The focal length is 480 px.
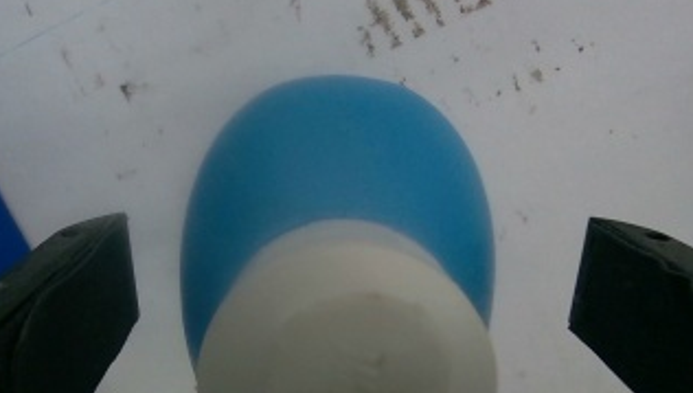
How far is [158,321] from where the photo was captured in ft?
0.81

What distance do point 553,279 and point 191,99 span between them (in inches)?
8.05

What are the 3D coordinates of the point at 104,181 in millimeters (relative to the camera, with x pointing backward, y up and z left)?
(-229, 8, 122)

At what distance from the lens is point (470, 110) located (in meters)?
0.23

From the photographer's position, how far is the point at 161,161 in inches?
9.03

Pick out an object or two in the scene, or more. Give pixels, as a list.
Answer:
- blue bottle (336, 194)
- white cap (347, 361)

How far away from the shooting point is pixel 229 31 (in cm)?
22.0

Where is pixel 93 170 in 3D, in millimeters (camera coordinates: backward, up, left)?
(-228, 13, 127)

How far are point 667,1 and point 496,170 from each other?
0.347 ft

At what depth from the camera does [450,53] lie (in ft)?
0.75

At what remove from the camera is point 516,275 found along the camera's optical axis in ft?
0.83

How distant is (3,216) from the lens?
222 mm

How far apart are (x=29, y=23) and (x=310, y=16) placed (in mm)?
134

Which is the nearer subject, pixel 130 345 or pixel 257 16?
pixel 257 16

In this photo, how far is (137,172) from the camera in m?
0.23

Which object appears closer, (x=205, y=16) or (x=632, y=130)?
(x=205, y=16)

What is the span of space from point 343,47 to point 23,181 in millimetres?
173
